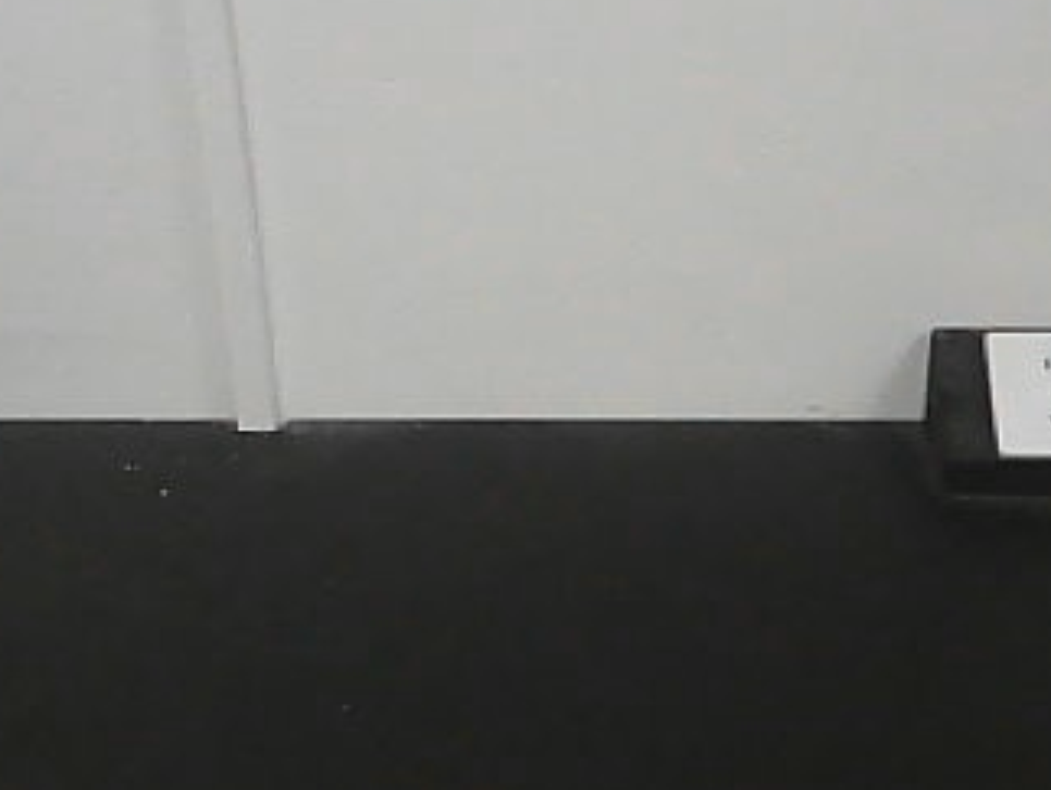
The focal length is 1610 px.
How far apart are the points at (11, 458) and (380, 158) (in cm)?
31.2
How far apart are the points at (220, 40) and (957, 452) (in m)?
0.50
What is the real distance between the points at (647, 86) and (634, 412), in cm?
22.0
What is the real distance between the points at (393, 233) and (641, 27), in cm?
20.3
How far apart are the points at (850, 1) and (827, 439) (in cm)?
28.5
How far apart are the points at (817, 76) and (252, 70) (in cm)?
33.5
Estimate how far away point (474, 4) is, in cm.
93.7
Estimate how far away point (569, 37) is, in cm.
94.7
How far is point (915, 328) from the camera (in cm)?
102.6
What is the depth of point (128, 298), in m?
1.02
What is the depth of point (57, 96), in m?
0.97
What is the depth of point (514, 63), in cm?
95.4
